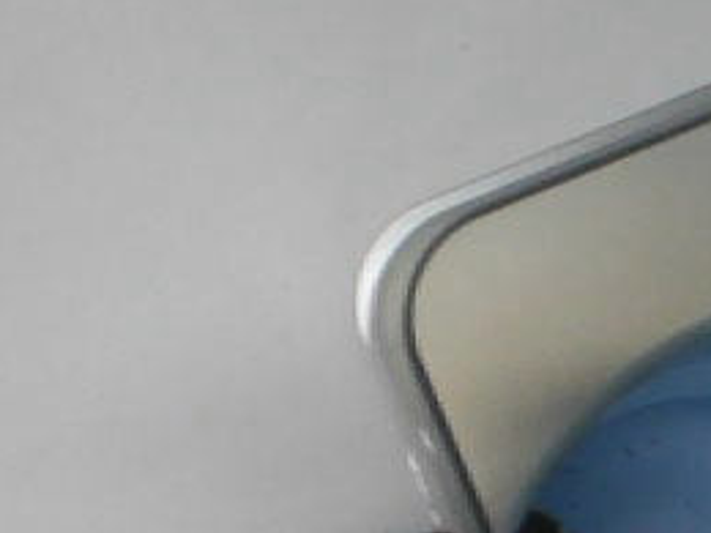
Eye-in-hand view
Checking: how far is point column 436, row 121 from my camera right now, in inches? ~10.7 in.
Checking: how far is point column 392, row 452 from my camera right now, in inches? ~10.3 in.
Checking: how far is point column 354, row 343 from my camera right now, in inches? ~10.4 in.
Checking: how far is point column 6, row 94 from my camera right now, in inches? ~10.9 in.
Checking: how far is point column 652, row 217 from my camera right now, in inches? ~9.0 in.
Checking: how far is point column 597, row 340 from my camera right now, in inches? ~8.9 in.
